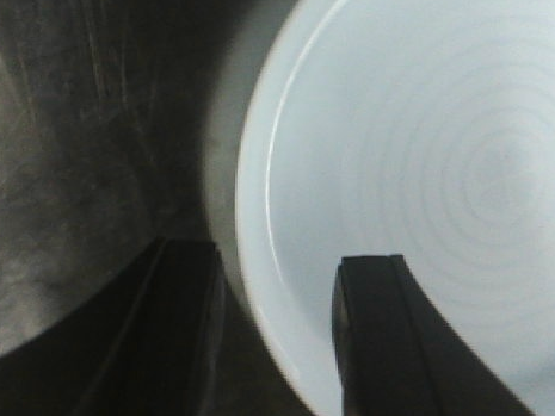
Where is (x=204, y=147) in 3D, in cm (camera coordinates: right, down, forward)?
(-2.1, -1.8, 17.0)

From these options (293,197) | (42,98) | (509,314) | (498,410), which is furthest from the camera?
(509,314)

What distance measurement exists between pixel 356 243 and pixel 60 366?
0.414ft

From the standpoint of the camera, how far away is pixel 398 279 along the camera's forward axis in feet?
0.331

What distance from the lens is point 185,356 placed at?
83mm

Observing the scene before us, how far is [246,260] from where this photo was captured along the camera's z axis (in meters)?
0.178

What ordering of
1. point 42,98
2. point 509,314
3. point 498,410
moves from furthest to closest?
point 509,314
point 42,98
point 498,410

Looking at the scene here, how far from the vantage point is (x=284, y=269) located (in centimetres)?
18.4

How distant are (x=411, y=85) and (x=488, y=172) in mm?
41

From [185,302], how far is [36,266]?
3.47 inches

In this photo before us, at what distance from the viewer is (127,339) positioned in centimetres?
8.1

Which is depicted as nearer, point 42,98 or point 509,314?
point 42,98

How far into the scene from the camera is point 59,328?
84mm

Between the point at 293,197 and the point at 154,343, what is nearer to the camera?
the point at 154,343

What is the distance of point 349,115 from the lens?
0.180 metres

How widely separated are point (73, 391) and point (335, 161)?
12.5cm

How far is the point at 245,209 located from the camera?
0.176 meters

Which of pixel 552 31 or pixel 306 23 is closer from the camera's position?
pixel 306 23

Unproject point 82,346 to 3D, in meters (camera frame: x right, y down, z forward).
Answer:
(-0.025, 0.018, 0.078)

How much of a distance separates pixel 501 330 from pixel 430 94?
88 mm

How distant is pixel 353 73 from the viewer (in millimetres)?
179

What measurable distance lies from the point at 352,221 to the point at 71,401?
0.130 metres

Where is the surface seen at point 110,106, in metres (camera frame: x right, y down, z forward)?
(-0.046, -0.028, 0.161)
